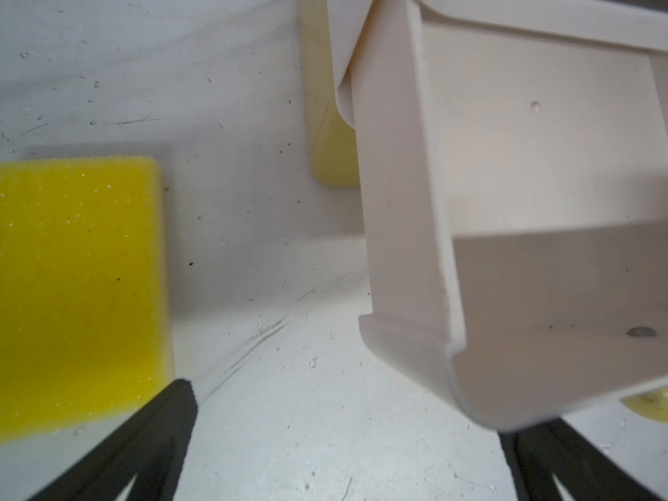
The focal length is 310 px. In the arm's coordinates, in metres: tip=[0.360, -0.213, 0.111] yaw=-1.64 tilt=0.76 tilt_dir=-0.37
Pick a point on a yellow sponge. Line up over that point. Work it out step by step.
Yellow sponge: at (69, 294)
Spot straight below the gripper: (306, 352)
Gap right in the picture ~ -0.112 m
Gap up in the picture ~ 0.029 m
Picture right, in the arm's axes = (cos(yaw), sin(yaw)) = (cos(-1.64), sin(-1.64)) = (-0.069, -0.998)
Picture up, in the arm's axes = (-sin(yaw), cos(yaw)) = (0.998, -0.069)
Move = gap right * picture right + gap up * picture up = -0.112 * (-0.069, -0.998) + 0.029 * (0.998, -0.069) = (0.037, 0.110) m
Goal = tip + move = (0.360, -0.213) + (0.037, 0.110) = (0.397, -0.103) m
Distance to move = sqrt(0.037**2 + 0.110**2) = 0.116 m
Lined up to begin with (within 0.02 m)? 0.116 >= 0.02, so no
